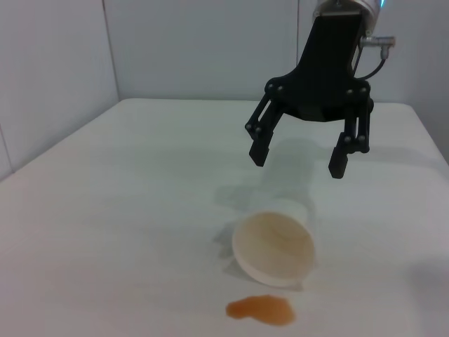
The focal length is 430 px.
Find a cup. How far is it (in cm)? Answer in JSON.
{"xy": [273, 245], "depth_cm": 41.3}
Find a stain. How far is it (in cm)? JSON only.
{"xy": [261, 309], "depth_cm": 35.1}
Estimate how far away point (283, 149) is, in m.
0.655
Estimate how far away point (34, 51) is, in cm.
64.1
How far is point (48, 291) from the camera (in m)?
0.378
